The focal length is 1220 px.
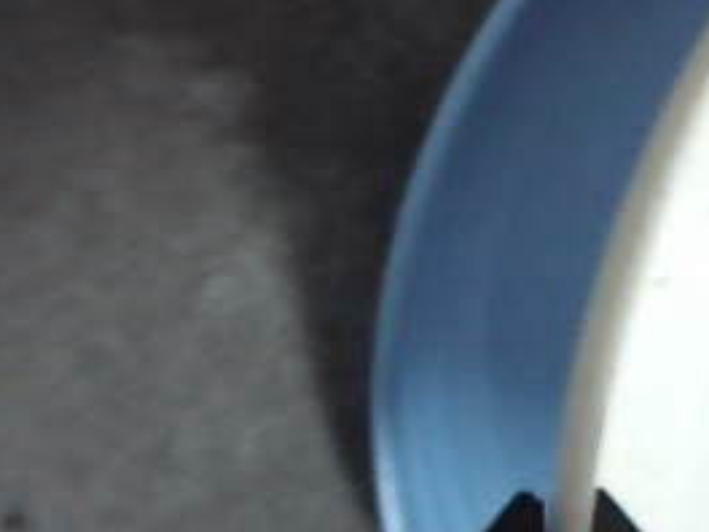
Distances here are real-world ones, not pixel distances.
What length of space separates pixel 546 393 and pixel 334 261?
4.3 cm

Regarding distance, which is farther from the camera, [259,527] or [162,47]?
[259,527]

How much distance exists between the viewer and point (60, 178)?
18.5 cm

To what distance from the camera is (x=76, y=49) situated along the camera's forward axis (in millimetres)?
182

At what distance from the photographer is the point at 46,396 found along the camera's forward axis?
0.626 feet

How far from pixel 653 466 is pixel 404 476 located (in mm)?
68

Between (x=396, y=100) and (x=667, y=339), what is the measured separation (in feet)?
0.275

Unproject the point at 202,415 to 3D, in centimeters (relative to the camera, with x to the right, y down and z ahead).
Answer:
(-2.3, 2.3, 19.9)

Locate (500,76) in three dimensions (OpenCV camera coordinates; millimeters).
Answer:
(22, -29, 182)

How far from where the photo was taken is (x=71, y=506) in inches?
7.68

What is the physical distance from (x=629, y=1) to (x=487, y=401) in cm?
7.0

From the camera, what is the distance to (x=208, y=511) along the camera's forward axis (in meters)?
0.203

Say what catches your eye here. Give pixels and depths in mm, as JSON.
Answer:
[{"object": "blue plate", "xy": [519, 181], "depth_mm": 194}]

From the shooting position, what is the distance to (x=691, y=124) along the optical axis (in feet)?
0.342

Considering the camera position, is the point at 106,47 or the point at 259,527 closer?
the point at 106,47

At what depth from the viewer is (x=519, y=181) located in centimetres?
19.4

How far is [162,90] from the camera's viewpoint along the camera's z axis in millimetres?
187
